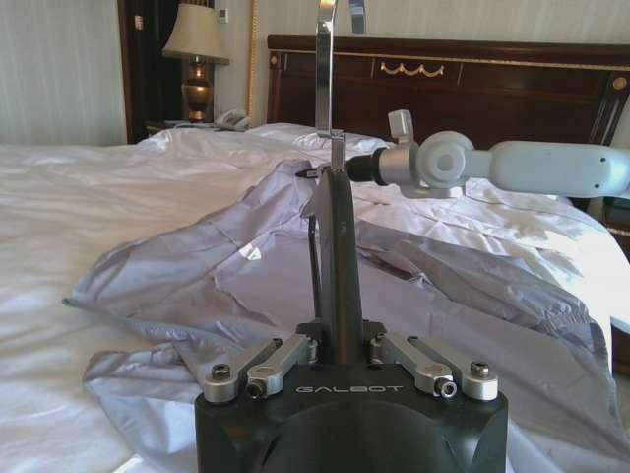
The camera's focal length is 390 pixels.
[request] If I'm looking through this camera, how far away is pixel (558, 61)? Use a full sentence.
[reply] Pixel (558, 61) sits 1.69 meters from the camera.
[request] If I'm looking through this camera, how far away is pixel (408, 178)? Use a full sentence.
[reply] Pixel (408, 178) sits 0.64 meters from the camera.
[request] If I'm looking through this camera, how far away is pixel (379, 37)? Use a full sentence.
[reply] Pixel (379, 37) sits 2.13 meters from the camera.
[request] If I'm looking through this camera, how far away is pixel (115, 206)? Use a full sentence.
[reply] Pixel (115, 206) sits 0.86 meters from the camera.
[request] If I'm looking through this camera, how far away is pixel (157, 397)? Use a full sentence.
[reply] Pixel (157, 397) sits 0.33 meters from the camera.
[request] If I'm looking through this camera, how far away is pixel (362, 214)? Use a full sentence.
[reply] Pixel (362, 214) sits 1.01 meters from the camera.
